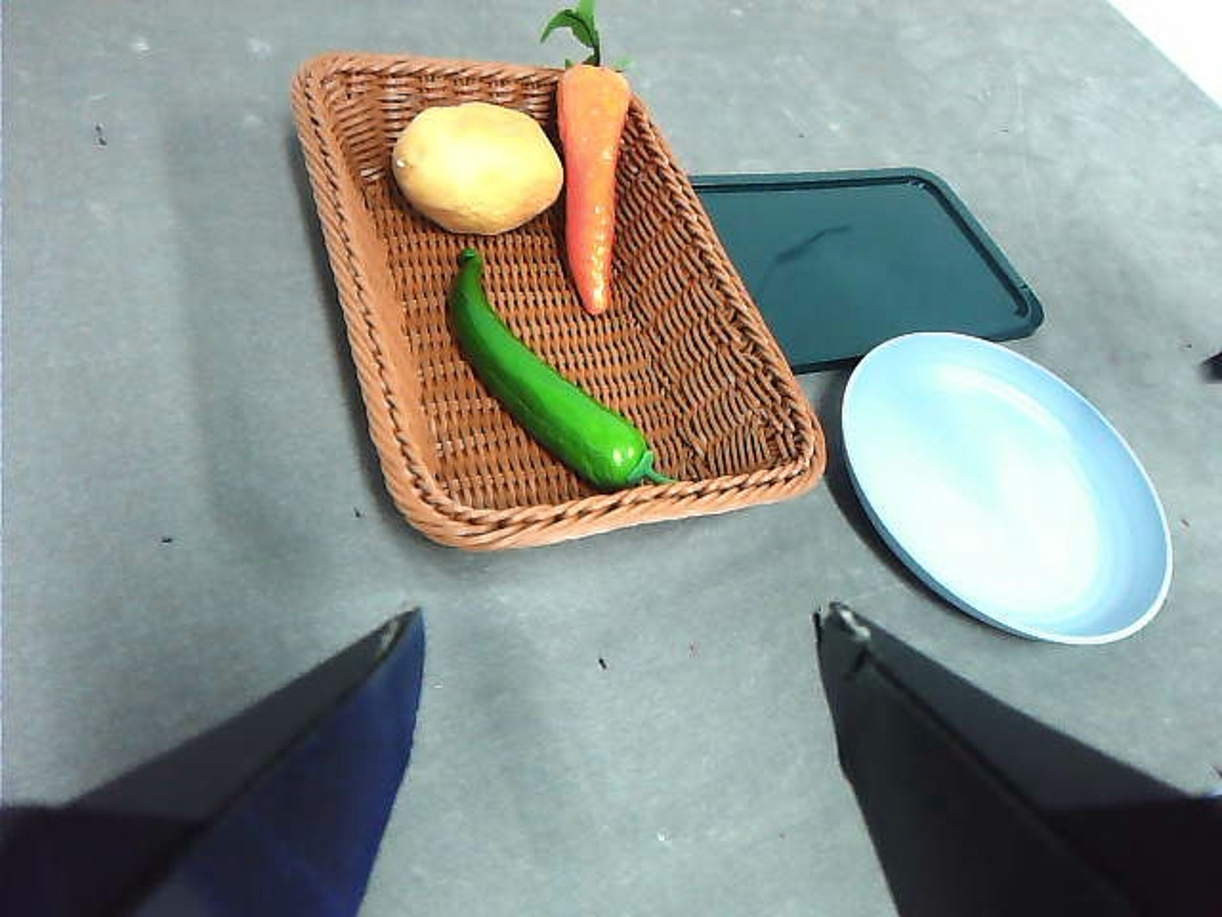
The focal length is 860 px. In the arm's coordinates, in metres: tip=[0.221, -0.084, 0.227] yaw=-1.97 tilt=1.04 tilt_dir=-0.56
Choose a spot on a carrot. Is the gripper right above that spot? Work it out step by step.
Carrot: pixel (589, 182)
Going straight down, the gripper lands at: (458, 914)
Offset right in the image: about 0.021 m
Offset up in the image: about 0.336 m
Image right, in the arm's axes = (cos(yaw), sin(yaw)) = (cos(-1.97), sin(-1.97)) = (-0.389, -0.921)
Image up, in the arm's axes = (-sin(yaw), cos(yaw)) = (0.921, -0.389)
Move = offset right * image right + offset up * image up = 0.021 * (-0.389, -0.921) + 0.336 * (0.921, -0.389) = (0.301, -0.150) m
Target = tip + move = (0.221, -0.084) + (0.301, -0.150) = (0.522, -0.234) m
Distance to move = sqrt(0.301^2 + (-0.150)^2) = 0.336 m
Lined up (within 0.02 m)? 0.336 >= 0.02, so no
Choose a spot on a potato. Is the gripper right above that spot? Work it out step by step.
Potato: pixel (480, 167)
Going straight down, the gripper lands at: (458, 914)
Offset right in the image: about -0.035 m, after correcting for the viewing angle (in raw pixels, the point is right of the landing spot)
Offset up in the image: about 0.311 m
Image right, in the arm's axes = (cos(yaw), sin(yaw)) = (cos(-1.97), sin(-1.97)) = (-0.389, -0.921)
Image up, in the arm's axes = (-sin(yaw), cos(yaw)) = (0.921, -0.389)
Move = offset right * image right + offset up * image up = -0.035 * (-0.389, -0.921) + 0.311 * (0.921, -0.389) = (0.300, -0.089) m
Target = tip + move = (0.221, -0.084) + (0.300, -0.089) = (0.521, -0.173) m
Distance to move = sqrt(0.300^2 + (-0.089)^2) = 0.313 m
Lined up (within 0.02 m)? 0.313 >= 0.02, so no
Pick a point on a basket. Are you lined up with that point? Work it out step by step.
Basket: pixel (382, 363)
Going straight down, the gripper lands at: (458, 914)
Offset right in the image: about -0.059 m
Offset up in the image: about 0.180 m
Image right, in the arm's axes = (cos(yaw), sin(yaw)) = (cos(-1.97), sin(-1.97)) = (-0.389, -0.921)
Image up, in the arm's axes = (-sin(yaw), cos(yaw)) = (0.921, -0.389)
Move = offset right * image right + offset up * image up = -0.059 * (-0.389, -0.921) + 0.180 * (0.921, -0.389) = (0.189, -0.016) m
Target = tip + move = (0.221, -0.084) + (0.189, -0.016) = (0.410, -0.100) m
Distance to move = sqrt(0.189^2 + (-0.016)^2) = 0.190 m
Lined up (within 0.02 m)? 0.190 >= 0.02, so no
